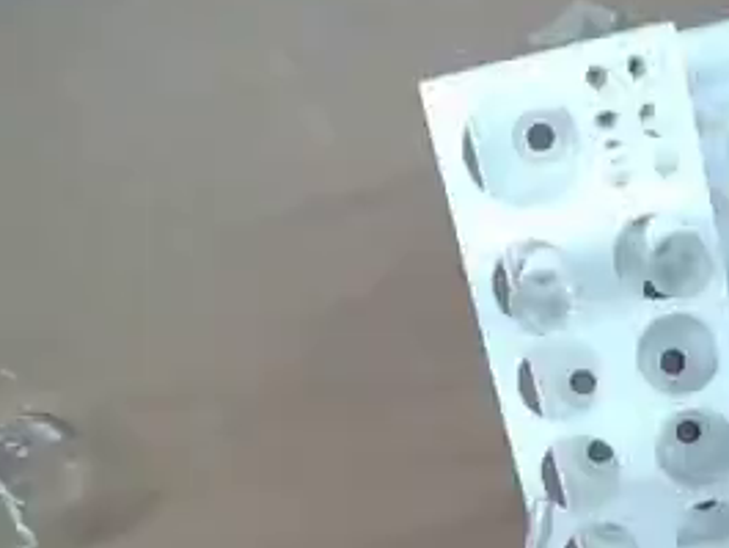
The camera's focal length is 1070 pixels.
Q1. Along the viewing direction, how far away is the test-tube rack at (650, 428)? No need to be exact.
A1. The test-tube rack at (650, 428) lies at roughly 29 cm from the camera.

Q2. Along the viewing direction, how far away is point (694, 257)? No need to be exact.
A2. Point (694, 257) lies at roughly 28 cm from the camera.

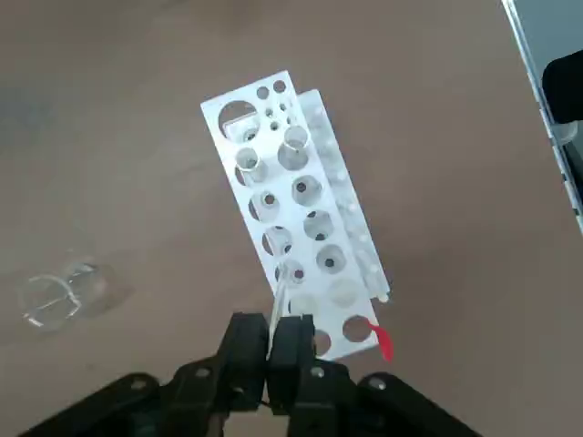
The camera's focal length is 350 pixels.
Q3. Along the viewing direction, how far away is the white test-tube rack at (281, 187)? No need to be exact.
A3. The white test-tube rack at (281, 187) lies at roughly 26 cm from the camera.

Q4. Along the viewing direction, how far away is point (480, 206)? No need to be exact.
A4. Point (480, 206) lies at roughly 37 cm from the camera.

